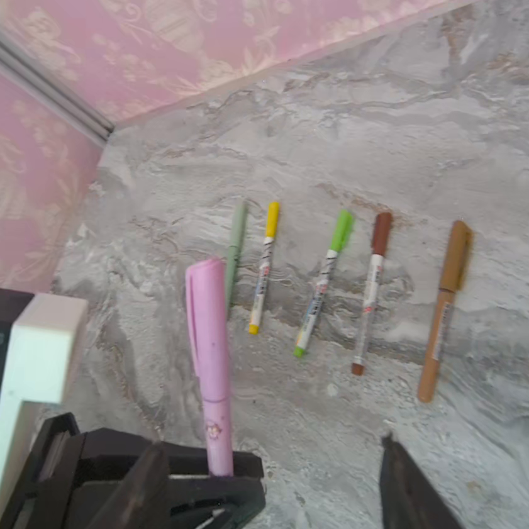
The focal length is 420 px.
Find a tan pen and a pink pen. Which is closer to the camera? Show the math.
Tan pen: at (462, 236), depth ≈ 34.8 cm
Pink pen: at (206, 275), depth ≈ 16.9 cm
Comparison: 16.9 < 34.8
Closer: pink pen
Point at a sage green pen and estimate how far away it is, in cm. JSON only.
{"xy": [239, 212], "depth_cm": 51.3}
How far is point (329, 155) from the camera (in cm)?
48.4
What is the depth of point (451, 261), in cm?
34.3
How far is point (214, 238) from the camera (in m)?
0.53
